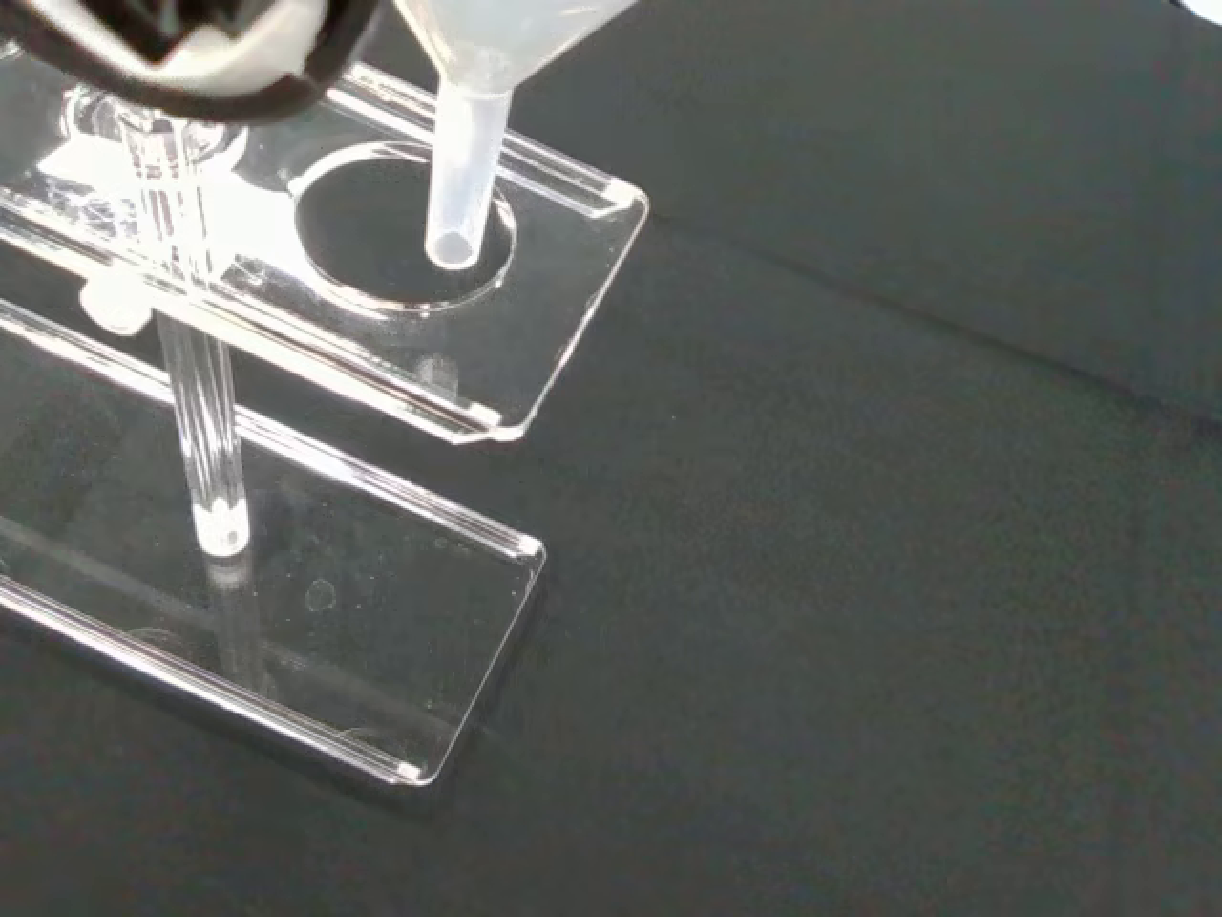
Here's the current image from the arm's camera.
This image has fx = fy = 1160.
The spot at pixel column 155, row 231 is 18 cm above the work surface.
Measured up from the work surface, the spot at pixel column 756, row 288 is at 0 cm.
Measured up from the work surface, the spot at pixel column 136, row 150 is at 19 cm.
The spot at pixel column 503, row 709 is 0 cm above the work surface.
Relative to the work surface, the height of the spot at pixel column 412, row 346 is 18 cm.
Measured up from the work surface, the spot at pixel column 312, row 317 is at 18 cm.
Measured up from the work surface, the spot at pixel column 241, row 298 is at 18 cm.
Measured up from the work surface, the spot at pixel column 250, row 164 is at 18 cm.
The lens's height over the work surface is 37 cm.
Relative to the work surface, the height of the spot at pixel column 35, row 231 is 18 cm.
